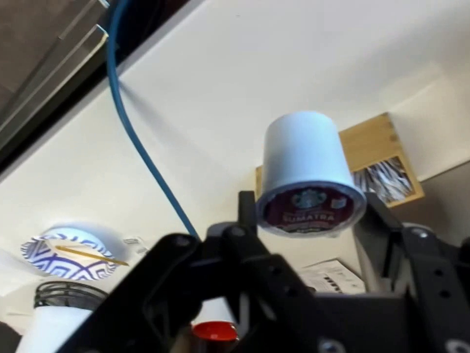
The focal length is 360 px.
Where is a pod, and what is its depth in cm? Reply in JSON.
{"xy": [306, 152], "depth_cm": 15.7}
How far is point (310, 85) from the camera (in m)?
0.385
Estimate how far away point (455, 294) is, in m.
0.088
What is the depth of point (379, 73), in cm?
37.4
